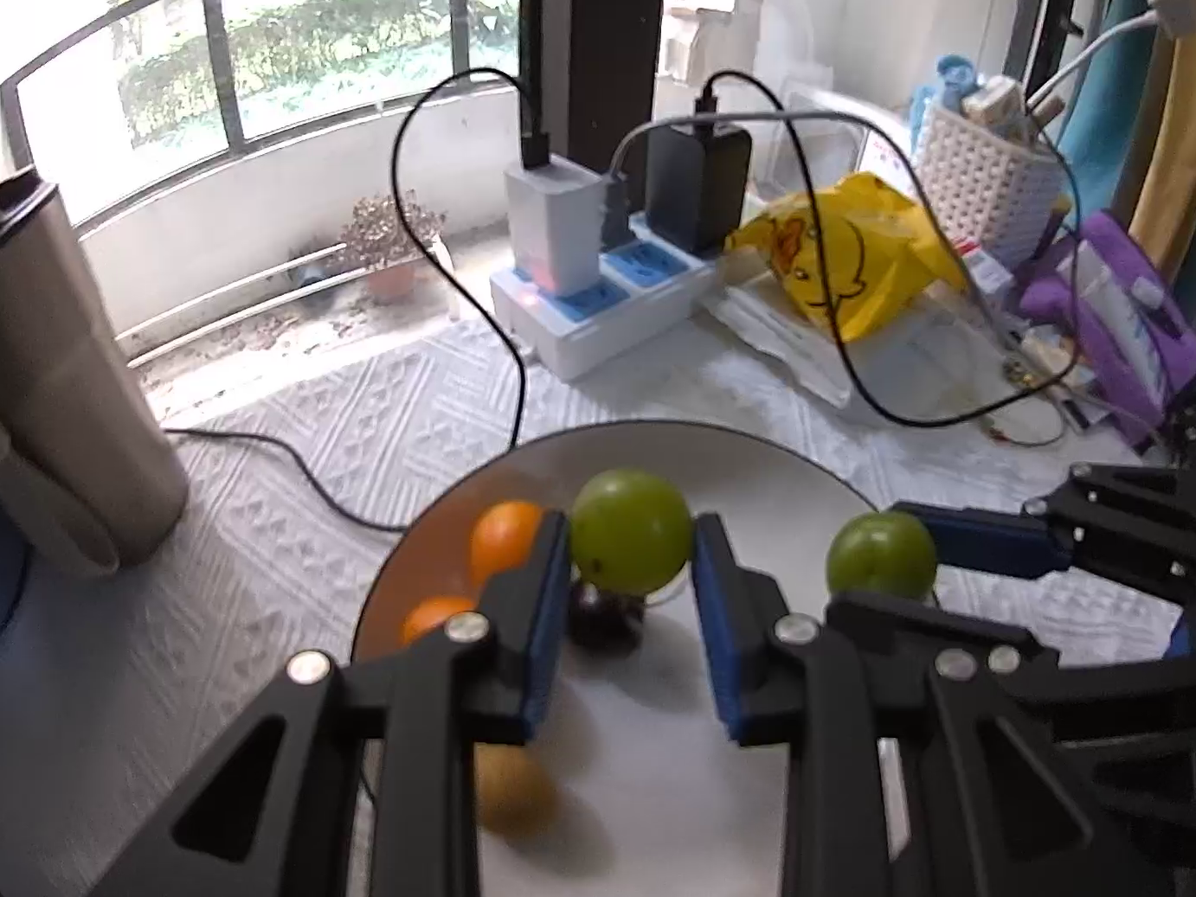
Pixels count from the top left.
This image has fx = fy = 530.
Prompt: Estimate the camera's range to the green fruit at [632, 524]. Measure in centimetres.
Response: 10.9 centimetres

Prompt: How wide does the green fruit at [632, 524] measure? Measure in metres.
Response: 0.027 metres

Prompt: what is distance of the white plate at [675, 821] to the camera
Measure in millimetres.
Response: 115 millimetres

